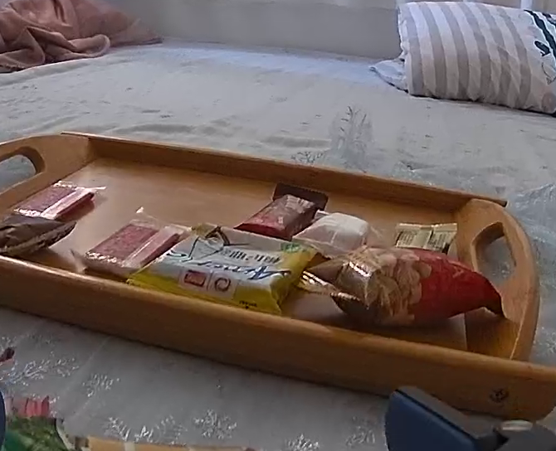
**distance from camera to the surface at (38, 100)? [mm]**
Roughly 809 mm.

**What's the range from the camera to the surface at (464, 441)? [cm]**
Roughly 9.6 cm.

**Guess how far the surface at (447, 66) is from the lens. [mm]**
Roughly 1154 mm.

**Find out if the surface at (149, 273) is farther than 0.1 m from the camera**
Yes.

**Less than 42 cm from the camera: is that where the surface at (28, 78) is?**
No.

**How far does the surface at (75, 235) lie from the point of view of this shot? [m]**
Roughly 0.366 m.

